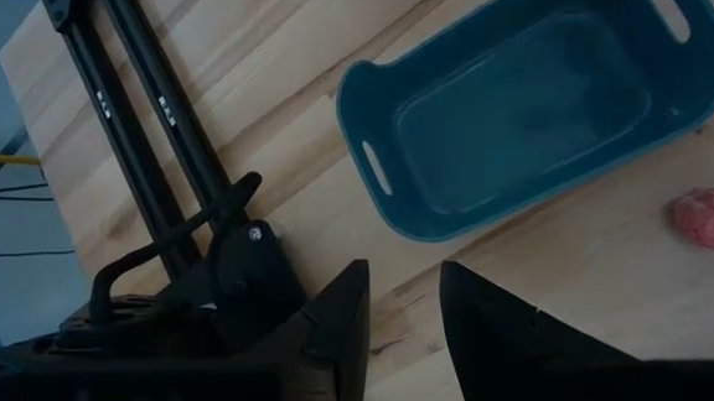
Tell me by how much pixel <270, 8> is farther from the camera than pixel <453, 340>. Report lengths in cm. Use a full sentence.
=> Taking pixel <453, 340> as the reference, pixel <270, 8> is farther away by 21.1 cm.
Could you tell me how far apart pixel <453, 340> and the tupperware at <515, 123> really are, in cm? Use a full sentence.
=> The distance from pixel <453, 340> to the tupperware at <515, 123> is 17.0 cm.
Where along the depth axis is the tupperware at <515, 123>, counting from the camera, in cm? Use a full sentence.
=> The scene depth at the tupperware at <515, 123> is 22.9 cm.
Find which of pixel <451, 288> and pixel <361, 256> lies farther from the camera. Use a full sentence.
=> Between pixel <361, 256> and pixel <451, 288>, the one that lies farther from the camera is pixel <361, 256>.
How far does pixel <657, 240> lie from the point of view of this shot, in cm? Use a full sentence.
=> The scene depth at pixel <657, 240> is 20.2 cm.
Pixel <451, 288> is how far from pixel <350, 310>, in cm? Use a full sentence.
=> The distance of pixel <350, 310> from pixel <451, 288> is about 2.9 cm.
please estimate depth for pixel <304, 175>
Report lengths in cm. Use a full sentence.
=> The scene depth at pixel <304, 175> is 28.6 cm.
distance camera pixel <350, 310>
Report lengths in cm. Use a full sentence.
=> The z-distance from the camera to pixel <350, 310> is 7.5 cm.
